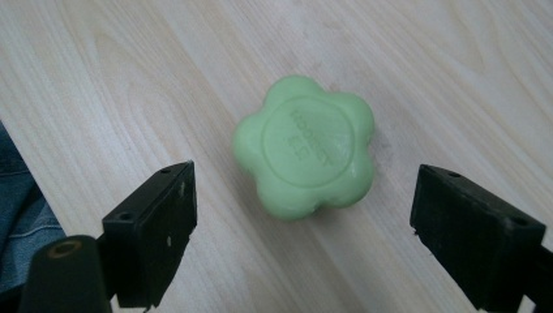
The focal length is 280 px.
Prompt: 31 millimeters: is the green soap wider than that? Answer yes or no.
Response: yes

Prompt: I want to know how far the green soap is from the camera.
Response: around 119 millimeters

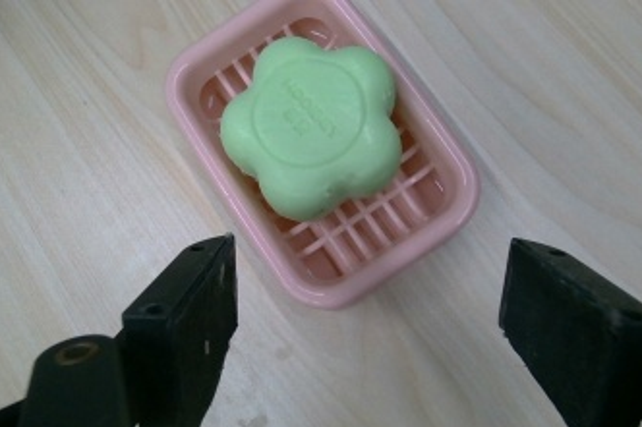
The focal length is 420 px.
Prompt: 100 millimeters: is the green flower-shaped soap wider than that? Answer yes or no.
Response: no

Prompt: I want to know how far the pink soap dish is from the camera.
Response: around 173 millimeters

